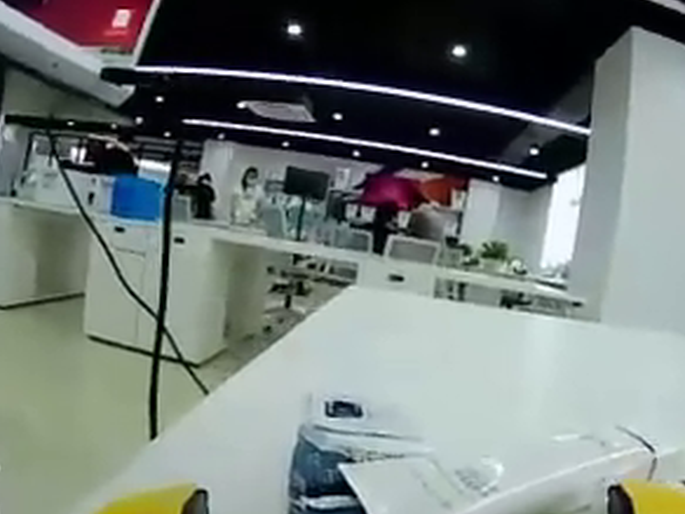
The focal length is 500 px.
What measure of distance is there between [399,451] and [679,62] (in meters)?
3.148

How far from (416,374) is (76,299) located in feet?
12.041

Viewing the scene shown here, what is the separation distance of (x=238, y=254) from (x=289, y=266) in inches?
38.82

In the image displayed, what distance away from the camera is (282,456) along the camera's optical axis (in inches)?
8.95

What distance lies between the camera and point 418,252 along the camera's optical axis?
3.478 meters

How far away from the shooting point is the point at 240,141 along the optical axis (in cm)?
458.4

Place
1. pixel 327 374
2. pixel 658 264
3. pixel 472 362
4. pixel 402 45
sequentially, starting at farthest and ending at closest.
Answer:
pixel 402 45 > pixel 658 264 > pixel 472 362 > pixel 327 374

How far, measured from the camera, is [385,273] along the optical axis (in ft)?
8.008

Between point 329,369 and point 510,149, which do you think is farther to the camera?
point 510,149

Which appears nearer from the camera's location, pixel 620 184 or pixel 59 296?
pixel 620 184

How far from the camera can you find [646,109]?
7.790 ft

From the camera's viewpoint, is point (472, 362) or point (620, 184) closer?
point (472, 362)

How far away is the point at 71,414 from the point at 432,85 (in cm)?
375.5

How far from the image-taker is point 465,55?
12.242ft

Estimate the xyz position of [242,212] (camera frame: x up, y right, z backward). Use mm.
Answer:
(387, -876, -4279)

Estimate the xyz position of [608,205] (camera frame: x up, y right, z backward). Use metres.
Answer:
(0.306, 1.526, -2.560)

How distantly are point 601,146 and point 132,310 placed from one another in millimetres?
2968

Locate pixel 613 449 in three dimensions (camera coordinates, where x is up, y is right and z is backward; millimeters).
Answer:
(-97, 133, -207)

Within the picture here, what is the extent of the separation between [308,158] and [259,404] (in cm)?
434.3

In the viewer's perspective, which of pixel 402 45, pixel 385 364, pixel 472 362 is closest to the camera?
pixel 385 364

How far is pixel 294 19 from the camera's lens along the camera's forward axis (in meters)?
3.801

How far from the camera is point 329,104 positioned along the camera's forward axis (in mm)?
4424

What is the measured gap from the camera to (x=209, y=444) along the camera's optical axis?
226 mm
